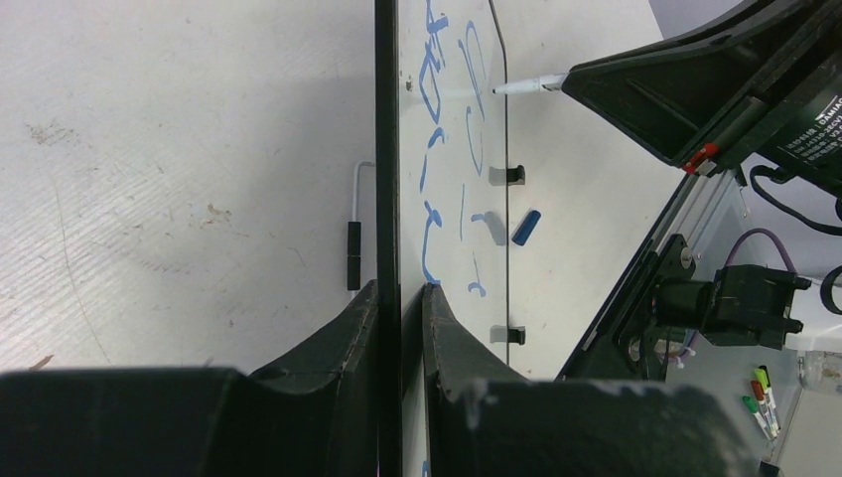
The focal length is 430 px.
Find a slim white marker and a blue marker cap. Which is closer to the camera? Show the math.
Slim white marker: pixel (545, 83), depth ≈ 27.0 cm
Blue marker cap: pixel (533, 216), depth ≈ 43.8 cm
Comparison: 27.0 < 43.8
Answer: slim white marker
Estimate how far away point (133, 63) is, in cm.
26.0
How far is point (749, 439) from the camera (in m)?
0.723
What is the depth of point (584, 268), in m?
0.490
